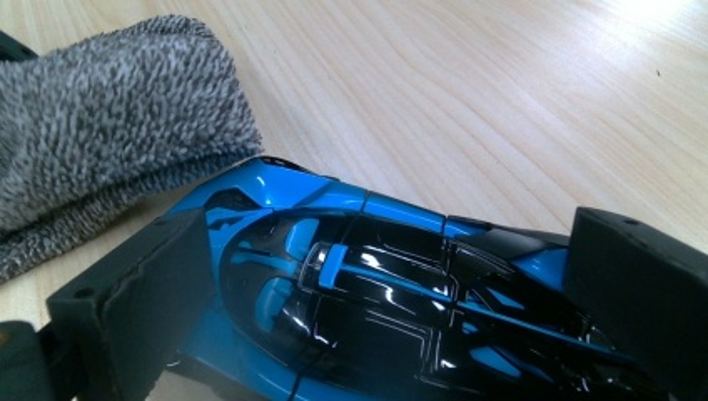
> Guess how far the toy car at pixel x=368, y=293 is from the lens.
90 mm.
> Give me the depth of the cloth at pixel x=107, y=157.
Roughly 108 mm.
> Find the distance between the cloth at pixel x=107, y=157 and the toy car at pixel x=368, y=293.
Close to 87 mm.
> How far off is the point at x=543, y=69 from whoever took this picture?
The camera is 181 mm from the point at x=543, y=69.
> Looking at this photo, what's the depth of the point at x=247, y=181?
97 mm or so.
